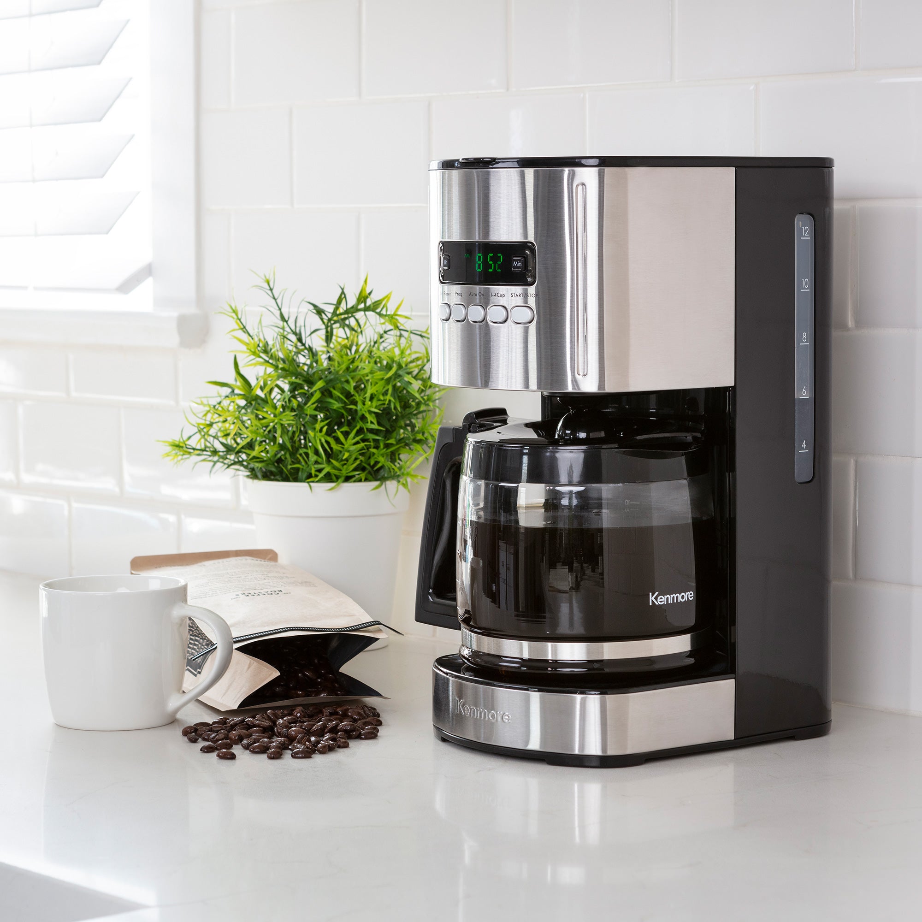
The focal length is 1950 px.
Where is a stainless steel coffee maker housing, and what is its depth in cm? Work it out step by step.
Position in the image: (615, 379)
Opposite edges: (629, 157), (647, 757)
Size in the image = sqrt((647 - 629)^2 + (757 - 157)^2) = 600 px
True size ≈ 34.5 cm
Distance from the camera = focal length * true size / size in the image = 1950 * 34.5 / 600 = 112.1 cm
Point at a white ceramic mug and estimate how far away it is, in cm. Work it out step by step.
Position in the image: (121, 649)
Opposite edges: (43, 651), (231, 647)
Size in the image = sqrt((231 - 43)^2 + (651 - 647)^2) = 188 px
True size ≈ 11.4 cm
Distance from the camera = focal length * true size / size in the image = 1950 * 11.4 / 188 = 118.2 cm
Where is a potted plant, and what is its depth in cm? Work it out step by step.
Position in the image: (324, 433)
Opposite edges: (272, 275), (371, 616)
Size in the image = sqrt((371 - 272)^2 + (616 - 275)^2) = 355 px
True size ≈ 25.2 cm
Distance from the camera = focal length * true size / size in the image = 1950 * 25.2 / 355 = 138.4 cm
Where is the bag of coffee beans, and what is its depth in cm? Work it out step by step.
Position in the image: (269, 629)
Opposite edges: (134, 558), (380, 694)
Size in the image = sqrt((380 - 134)^2 + (694 - 558)^2) = 281 px
True size ≈ 18.1 cm
Distance from the camera = focal length * true size / size in the image = 1950 * 18.1 / 281 = 125.6 cm
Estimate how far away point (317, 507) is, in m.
1.371
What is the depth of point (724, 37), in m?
1.276
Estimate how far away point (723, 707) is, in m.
1.134
